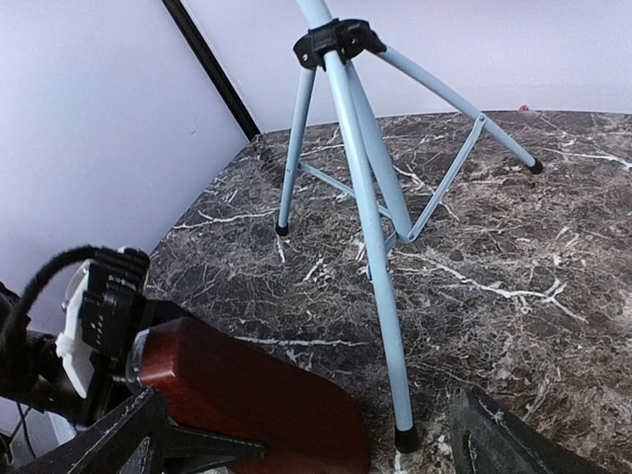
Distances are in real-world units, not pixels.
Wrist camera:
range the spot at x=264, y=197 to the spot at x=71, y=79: 49.0 cm.
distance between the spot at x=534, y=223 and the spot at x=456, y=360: 18.7 cm.
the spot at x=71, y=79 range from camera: 53.4 cm.
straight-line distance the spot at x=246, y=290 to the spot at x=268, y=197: 21.0 cm.
